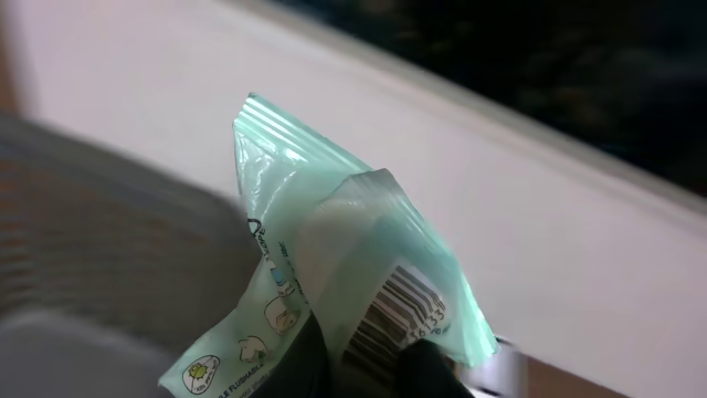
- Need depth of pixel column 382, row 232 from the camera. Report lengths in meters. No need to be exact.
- 0.08 metres
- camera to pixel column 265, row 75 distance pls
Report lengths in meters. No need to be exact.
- 0.44 metres
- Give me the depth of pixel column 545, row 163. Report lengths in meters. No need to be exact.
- 0.45 metres
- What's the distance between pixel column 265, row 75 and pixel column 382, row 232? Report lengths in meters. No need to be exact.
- 0.41 metres
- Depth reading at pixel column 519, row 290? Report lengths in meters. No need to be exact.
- 0.58 metres
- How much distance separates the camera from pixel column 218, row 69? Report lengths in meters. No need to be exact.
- 0.44 metres
